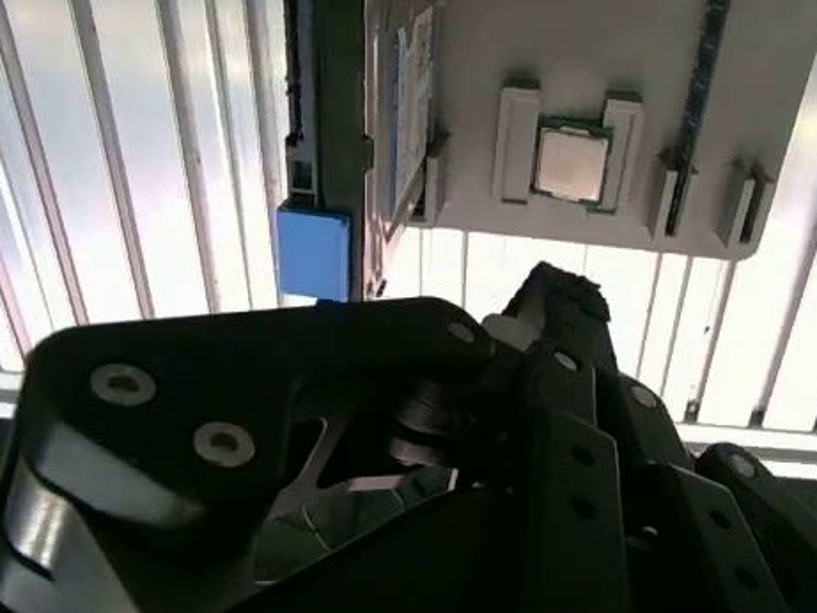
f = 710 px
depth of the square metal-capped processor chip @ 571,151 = 12.9 inches
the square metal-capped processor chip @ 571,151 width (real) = 1.3 inches
